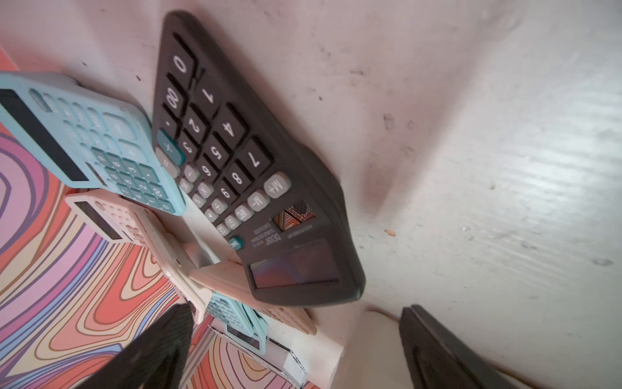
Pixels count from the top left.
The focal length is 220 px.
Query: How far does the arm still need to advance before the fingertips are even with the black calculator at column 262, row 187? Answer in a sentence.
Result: The along-axis distance from the fingertips to the black calculator at column 262, row 187 works out to 1.8 inches.
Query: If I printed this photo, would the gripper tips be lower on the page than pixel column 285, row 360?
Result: No.
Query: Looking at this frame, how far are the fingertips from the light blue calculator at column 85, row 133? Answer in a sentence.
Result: Right now, the light blue calculator at column 85, row 133 is 9.0 inches from the gripper tips.
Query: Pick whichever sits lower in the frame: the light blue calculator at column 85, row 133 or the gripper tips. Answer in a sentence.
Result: The gripper tips are lower in the frame.
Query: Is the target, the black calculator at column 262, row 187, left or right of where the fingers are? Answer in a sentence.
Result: To grasp the black calculator at column 262, row 187, the jaws have to slide left.
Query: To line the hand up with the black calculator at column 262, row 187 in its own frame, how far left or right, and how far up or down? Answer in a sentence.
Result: The in-plane displacement from the gripper axis to the black calculator at column 262, row 187 amounts to 0.9 inches left and 1.5 inches up.
